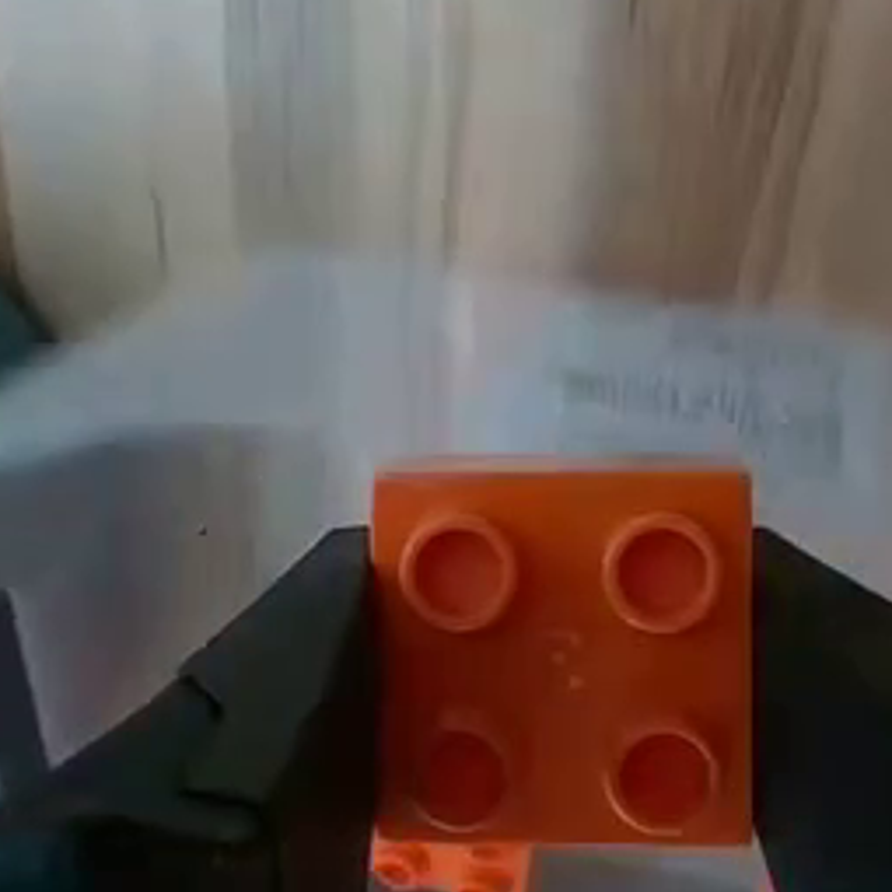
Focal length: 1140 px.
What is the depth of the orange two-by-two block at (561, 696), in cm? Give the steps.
Physical span ~ 3.1 cm
Edge pixels: (561, 463), (561, 841)
Apparent span = 841 - 463 = 378 px
Distance = focal length * physical span / apparent span = 1140 * 3.1 / 378 = 9.3 cm
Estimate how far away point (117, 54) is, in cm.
17.9
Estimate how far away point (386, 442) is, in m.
0.203
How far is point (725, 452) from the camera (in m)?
0.184
